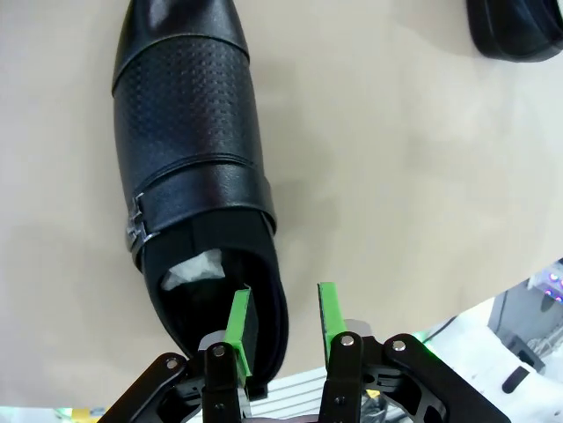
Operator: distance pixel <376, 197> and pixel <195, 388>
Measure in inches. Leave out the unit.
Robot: 8.2
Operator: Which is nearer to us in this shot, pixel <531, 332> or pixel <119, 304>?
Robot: pixel <119, 304>
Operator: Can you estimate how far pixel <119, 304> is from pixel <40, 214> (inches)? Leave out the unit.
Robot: 3.8
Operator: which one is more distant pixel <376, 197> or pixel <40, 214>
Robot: pixel <376, 197>
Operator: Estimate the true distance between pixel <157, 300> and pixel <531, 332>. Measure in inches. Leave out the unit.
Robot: 126.6
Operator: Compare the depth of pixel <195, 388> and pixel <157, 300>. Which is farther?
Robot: pixel <157, 300>
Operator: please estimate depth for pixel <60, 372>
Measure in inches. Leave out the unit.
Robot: 9.3
